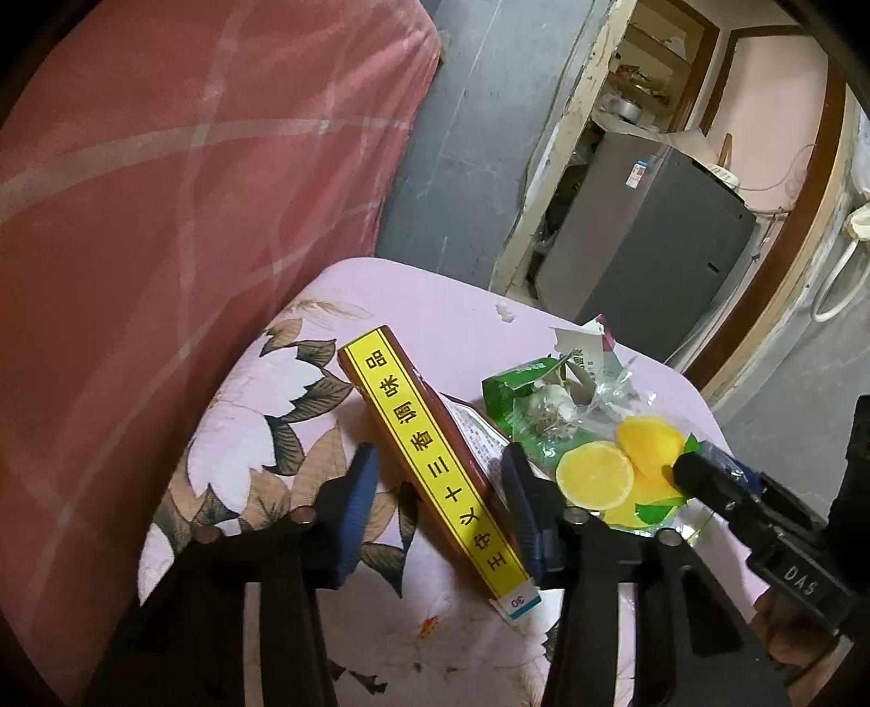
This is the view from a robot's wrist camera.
The width of the yellow lettered strip @ 387,384 is 1.6 centimetres.
